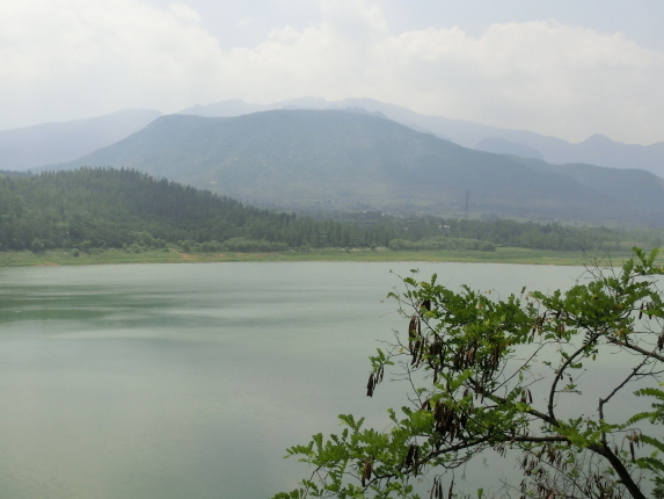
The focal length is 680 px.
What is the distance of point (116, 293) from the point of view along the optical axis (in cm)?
4472

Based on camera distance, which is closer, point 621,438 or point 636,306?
point 636,306

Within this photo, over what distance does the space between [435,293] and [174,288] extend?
4657 centimetres

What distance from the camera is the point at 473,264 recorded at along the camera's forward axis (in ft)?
264

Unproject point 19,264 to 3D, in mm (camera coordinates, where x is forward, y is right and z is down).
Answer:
(71100, -34151, 1630)

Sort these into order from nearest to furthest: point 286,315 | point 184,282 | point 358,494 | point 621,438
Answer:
point 358,494
point 621,438
point 286,315
point 184,282

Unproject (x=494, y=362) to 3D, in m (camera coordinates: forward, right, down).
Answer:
(3.52, 0.82, 0.59)

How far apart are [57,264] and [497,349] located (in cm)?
7651

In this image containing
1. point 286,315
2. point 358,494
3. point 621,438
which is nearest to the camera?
point 358,494

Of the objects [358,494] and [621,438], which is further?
[621,438]

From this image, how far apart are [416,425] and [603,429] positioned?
891mm

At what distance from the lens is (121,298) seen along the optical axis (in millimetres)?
40854

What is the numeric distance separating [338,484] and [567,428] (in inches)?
45.9

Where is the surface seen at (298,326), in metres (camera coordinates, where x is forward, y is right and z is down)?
(29.32, -1.52, 3.42)

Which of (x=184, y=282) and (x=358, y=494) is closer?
(x=358, y=494)

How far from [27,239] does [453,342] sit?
82.2 m

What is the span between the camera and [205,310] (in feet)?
115

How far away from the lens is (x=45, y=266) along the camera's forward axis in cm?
7140

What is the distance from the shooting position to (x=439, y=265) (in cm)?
7733

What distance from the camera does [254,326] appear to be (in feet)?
95.8

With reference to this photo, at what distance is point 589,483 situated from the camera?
4.48 m

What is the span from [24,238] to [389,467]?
82259mm

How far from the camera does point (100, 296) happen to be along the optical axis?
138 feet
